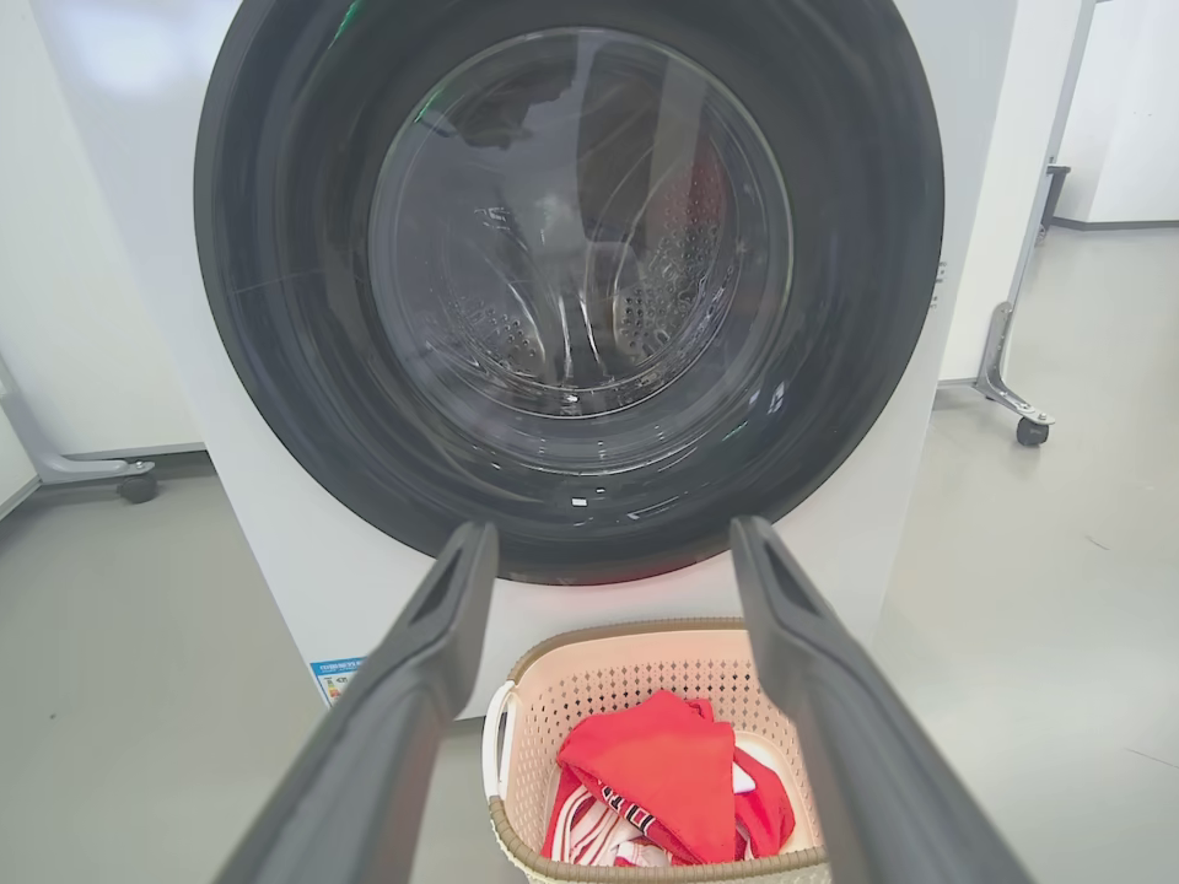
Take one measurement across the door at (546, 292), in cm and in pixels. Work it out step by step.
Actual size ≈ 44.8 cm
Edges: (206, 292), (930, 292)
Size in the image = 930 - 206 = 724 px
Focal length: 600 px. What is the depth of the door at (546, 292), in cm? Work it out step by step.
Distance = focal length * actual size / size in the image = 600 * 44.8 / 724 = 37.1 cm
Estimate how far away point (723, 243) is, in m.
0.432
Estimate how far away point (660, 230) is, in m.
0.428
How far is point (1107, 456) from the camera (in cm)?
103.5
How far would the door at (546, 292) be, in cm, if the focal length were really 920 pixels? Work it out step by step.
Distance = focal length * actual size / size in the image = 920 * 44.8 / 724 = 56.9 cm
